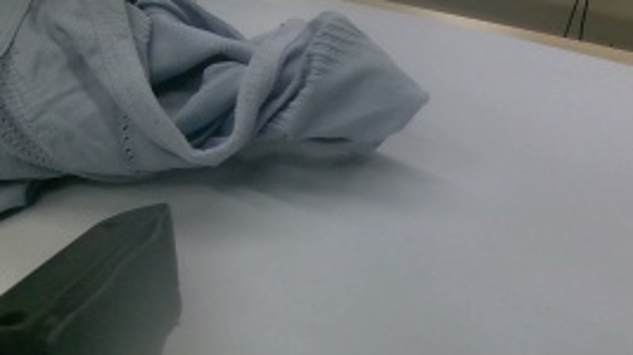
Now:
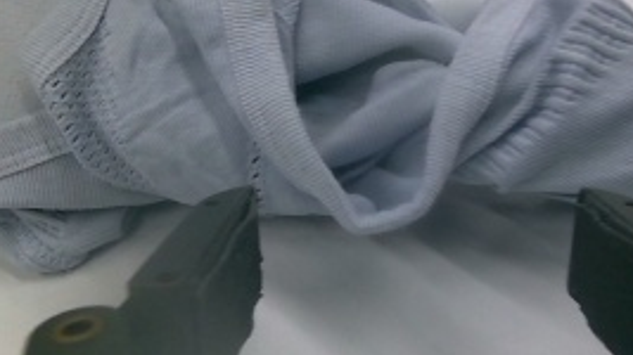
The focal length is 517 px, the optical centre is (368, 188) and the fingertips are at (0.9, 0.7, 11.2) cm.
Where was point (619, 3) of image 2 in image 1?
[348, 24]
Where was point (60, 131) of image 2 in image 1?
out of view
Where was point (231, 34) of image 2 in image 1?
[104, 47]
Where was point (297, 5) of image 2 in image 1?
[149, 32]
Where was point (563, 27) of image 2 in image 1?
[313, 37]
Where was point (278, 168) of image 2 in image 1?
[140, 127]
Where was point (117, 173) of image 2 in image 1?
[23, 148]
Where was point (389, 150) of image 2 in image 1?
[219, 123]
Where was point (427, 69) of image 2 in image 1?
[236, 67]
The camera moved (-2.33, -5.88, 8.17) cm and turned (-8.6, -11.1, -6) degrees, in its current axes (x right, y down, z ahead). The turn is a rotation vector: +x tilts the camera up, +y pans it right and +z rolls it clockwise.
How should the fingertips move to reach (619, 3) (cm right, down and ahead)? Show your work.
Same point in image 1: (348, 24)
Lens distortion: small
Without the rotation = (348, 24) rotated by (8.6, 11.1, 6) degrees = (474, -66)
Parallax in x = 474 - 619 = -145 px
Pixels from centre = 474 - 368 = 106 px
Depth = (focal length * move right - pixels from centre * move ahead) / parallax = (517 * (-2.33) - 106 * 8.17) / (-145) = (-1204.61 - 866.02) / (-145) = -2070.63 / (-145) = 14.3 cm
Right of the camera = (x - centre x) * depth / focal length = (619 - 368) * 14.3 / 517 = 6.9 cm
Down from the camera = (y - centre y) * depth / focal length = (3 - 188) * 14.3 / 517 = -5.1 cm
From the fingertips = (right, down, depth) - fingertips = (6.9, -5.1, 14.3) - (0.9, 0.7, 11.2) = (6.0, -5.8, 3.1) cm
Is that point where the fingertips would close? no
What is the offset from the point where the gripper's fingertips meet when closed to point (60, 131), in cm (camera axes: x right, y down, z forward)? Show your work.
Same point in image 1: out of view, so can't triangulate
Estimated depth ≈ 14.4 cm
Right of the camera = (x - centre x) * depth / focal length = (60 - 368) * 14.4 / 517 = -8.6 cm
Down from the camera = (y - centre y) * depth / focal length = (131 - 188) * 14.4 / 517 = -1.6 cm
From the fingertips = (right, down, depth) - fingertips = (-8.6, -1.6, 14.4) - (0.9, 0.7, 11.2) = (-9.5, -2.3, 3.2) cm
Is that point where the fingertips would close? no
